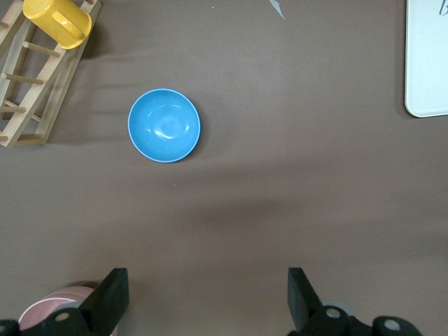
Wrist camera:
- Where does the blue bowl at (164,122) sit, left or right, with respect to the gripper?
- From the hand's current position, the blue bowl at (164,122) is to the left.
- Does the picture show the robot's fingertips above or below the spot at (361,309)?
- The robot's fingertips appear above the spot at (361,309) in the picture.
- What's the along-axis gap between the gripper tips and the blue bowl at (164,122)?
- In the gripper's forward direction, the gap from the tips to the blue bowl at (164,122) measures 0.381 m.
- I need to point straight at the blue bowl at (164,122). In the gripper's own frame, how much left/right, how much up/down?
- To line the gripper up with the blue bowl at (164,122) in its own frame, it should move 0.112 m left and 0.124 m up.
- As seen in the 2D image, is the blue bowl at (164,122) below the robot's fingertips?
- No.
